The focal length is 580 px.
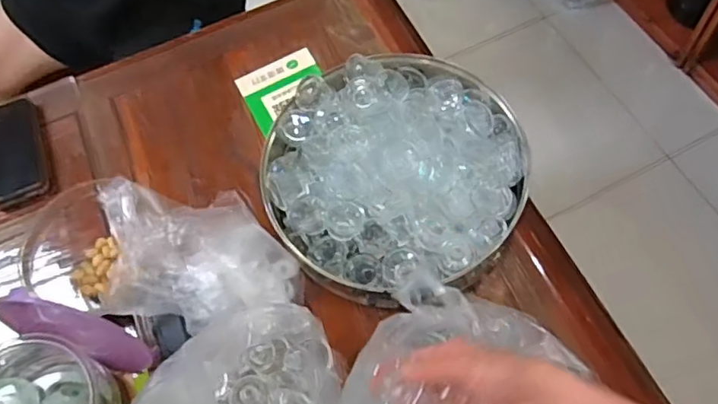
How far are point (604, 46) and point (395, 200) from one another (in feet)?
3.885

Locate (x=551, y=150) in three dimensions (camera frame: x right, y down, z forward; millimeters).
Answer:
(611, -165, 1789)

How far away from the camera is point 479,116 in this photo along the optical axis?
704 mm

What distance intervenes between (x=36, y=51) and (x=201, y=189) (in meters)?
0.683

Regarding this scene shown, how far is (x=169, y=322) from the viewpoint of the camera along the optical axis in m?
0.691

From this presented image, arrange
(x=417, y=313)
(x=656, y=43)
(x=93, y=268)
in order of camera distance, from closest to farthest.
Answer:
(x=417, y=313), (x=93, y=268), (x=656, y=43)

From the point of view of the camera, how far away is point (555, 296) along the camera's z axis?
69.8 cm

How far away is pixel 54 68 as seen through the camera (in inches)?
48.63

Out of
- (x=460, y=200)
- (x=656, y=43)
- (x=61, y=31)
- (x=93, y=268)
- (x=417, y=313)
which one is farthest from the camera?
(x=656, y=43)

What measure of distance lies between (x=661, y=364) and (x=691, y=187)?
463 mm

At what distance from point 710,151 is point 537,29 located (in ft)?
2.022

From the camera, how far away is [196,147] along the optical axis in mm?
824

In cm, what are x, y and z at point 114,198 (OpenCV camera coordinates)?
(-25.7, -0.4, 63.3)

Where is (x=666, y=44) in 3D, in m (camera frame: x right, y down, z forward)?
(0.873, -0.446, 1.565)

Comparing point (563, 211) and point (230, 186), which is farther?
point (563, 211)

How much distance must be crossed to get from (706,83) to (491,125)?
1.102m

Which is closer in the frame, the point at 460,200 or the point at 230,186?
the point at 460,200

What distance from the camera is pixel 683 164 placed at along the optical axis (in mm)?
1451

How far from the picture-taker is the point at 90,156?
834mm

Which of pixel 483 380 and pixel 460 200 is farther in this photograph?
pixel 460 200

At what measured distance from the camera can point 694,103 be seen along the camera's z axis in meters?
1.472

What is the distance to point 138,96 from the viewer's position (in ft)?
2.834

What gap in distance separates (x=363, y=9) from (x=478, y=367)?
63.5cm
